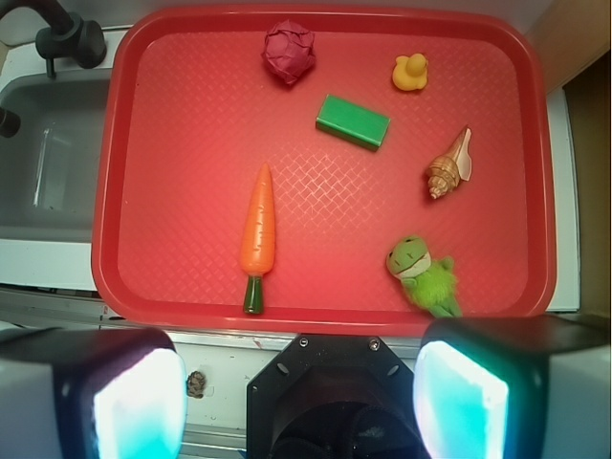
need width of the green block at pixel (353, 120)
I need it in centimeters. 3.2
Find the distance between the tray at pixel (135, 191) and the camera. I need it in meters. 0.301
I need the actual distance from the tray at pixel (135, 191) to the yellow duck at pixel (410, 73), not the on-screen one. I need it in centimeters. 28.2
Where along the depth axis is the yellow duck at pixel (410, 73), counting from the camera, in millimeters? 280
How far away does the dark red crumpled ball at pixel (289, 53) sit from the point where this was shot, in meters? 0.269
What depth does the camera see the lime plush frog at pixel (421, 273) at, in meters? 0.251
